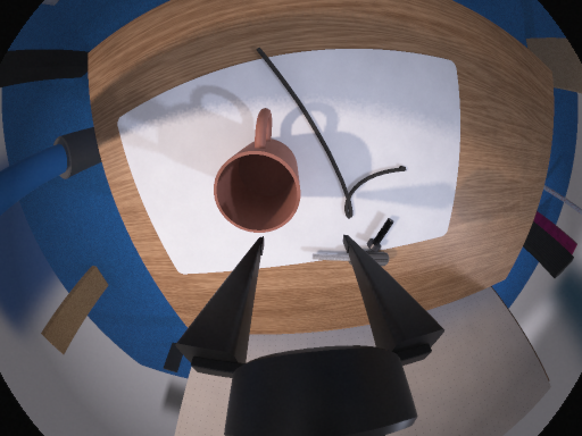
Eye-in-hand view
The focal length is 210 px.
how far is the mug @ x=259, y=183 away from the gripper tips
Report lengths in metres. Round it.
0.12 m
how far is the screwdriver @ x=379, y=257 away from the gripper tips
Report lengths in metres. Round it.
0.18 m
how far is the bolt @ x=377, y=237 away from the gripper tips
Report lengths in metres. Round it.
0.16 m
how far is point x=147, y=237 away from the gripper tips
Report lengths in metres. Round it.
0.31 m
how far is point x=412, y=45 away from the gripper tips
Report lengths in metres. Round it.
0.29 m
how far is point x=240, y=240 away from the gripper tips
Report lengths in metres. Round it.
0.16 m
